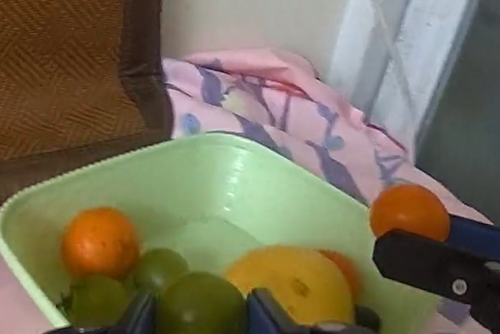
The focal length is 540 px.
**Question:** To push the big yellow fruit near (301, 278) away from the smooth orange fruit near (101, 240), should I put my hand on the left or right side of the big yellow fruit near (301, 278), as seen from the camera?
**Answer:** Left.

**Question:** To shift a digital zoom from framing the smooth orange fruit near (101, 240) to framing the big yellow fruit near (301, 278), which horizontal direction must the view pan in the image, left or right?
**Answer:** Right.

